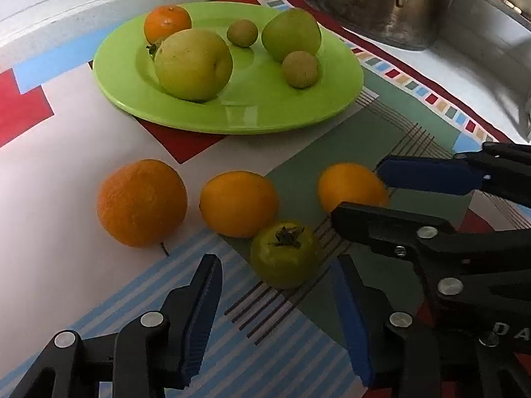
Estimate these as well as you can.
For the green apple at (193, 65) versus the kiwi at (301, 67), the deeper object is the kiwi.
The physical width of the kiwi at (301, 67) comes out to 1.1 in.
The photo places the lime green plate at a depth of 8.1 in.
